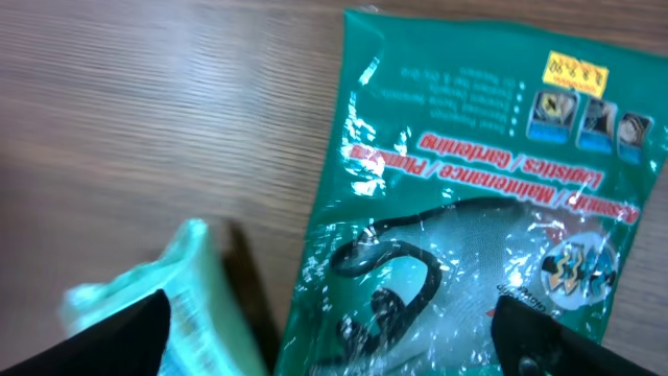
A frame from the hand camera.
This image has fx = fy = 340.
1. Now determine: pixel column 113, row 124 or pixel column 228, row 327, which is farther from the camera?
pixel column 113, row 124
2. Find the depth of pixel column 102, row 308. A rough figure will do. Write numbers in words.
fifteen centimetres
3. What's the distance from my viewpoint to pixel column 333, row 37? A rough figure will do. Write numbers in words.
sixteen centimetres
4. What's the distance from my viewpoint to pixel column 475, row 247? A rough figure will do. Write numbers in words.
fourteen centimetres
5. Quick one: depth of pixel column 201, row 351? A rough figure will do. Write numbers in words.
fifteen centimetres
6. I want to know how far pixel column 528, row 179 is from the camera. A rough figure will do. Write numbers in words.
thirteen centimetres
